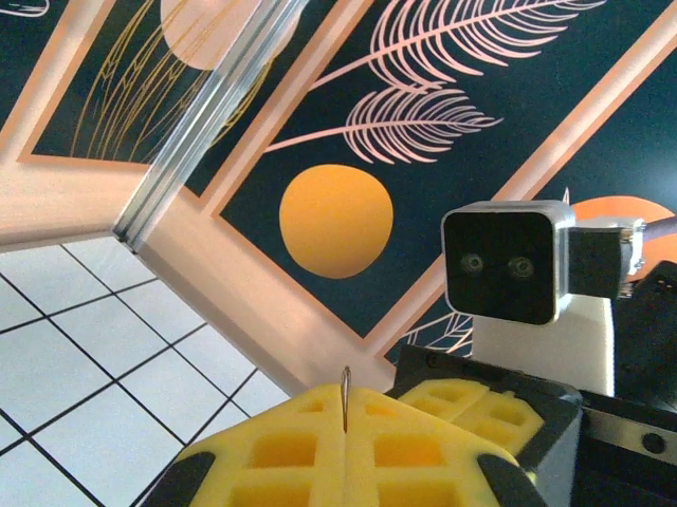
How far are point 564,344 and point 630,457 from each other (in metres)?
0.039

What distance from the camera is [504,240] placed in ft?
0.484

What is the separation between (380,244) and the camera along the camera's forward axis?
0.640 m

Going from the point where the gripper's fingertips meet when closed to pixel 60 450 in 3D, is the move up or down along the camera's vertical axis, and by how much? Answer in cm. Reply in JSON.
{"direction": "down", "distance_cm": 12.7}

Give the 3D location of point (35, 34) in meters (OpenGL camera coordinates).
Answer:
(-0.260, 0.192, -0.359)

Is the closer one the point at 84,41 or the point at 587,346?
the point at 587,346

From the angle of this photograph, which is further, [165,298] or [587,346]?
[165,298]

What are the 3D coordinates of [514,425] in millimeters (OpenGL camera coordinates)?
(49, -47, -114)

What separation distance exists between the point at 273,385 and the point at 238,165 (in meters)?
0.342

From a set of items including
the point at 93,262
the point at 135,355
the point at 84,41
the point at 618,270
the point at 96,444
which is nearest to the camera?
the point at 618,270

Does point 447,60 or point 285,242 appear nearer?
point 447,60

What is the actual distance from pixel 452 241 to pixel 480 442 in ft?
0.336

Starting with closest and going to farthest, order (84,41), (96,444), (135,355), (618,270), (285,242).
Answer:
(618,270) < (96,444) < (84,41) < (135,355) < (285,242)

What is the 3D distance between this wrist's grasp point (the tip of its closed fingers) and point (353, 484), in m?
0.036

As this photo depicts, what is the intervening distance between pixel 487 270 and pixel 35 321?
1.491ft

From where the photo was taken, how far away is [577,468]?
13.9cm

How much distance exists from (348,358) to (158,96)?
1.555ft

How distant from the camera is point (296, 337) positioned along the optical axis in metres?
0.691

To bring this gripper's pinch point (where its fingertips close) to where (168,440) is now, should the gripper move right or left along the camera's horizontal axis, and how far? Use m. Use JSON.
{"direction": "left", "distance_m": 0.170}

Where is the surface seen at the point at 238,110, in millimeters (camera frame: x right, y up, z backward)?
(-152, 226, -647)

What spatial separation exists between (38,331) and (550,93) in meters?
0.673

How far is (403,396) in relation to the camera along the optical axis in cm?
13.3

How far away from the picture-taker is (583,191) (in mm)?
573

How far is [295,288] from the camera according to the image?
67.8cm

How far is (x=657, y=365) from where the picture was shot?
17.9 cm

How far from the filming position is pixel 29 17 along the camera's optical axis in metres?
0.345

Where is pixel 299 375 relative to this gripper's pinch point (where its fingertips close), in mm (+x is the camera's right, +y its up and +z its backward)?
(-63, -167, -607)
